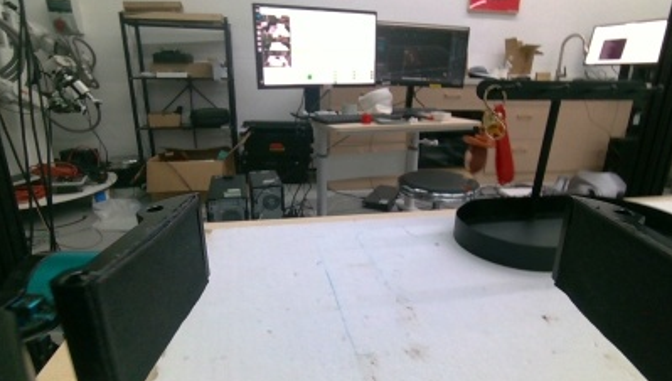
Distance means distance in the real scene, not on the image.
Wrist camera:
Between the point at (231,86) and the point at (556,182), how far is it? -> The estimated distance from the point at (231,86) to the point at (556,182) is 97.9 inches.
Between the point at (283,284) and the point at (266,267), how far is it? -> The estimated distance from the point at (283,284) to the point at (266,267) is 1.6 inches.
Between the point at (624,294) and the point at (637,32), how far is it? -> The estimated distance from the point at (624,294) to the point at (637,32) is 165.1 inches.
